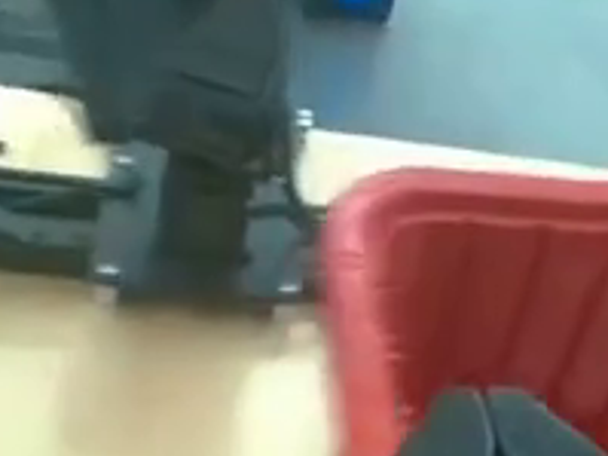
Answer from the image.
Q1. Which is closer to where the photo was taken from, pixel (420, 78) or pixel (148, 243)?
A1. Pixel (148, 243)

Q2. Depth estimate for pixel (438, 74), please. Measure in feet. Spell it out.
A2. Nine feet

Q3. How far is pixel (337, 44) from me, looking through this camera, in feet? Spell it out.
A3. Nine feet

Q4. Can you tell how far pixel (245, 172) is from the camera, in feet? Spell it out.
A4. Two feet

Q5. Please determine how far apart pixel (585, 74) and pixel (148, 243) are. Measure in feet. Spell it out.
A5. Eight feet

